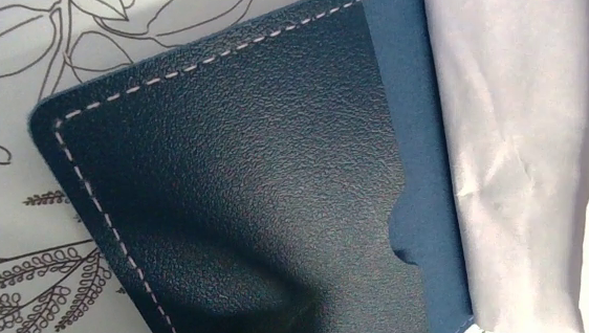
**Tell me the distance from the viewpoint to the spot at (587, 79).**
8.7 cm

**What's the distance from my viewpoint to the spot at (263, 148)?**
8.6 cm

**Judge whether the spot at (498, 32) lies more than 20 cm away from the camera. Answer yes or no.**
no

**Report the point-to-point distance between the spot at (498, 32) and the spot at (263, 148).**
5.2 cm

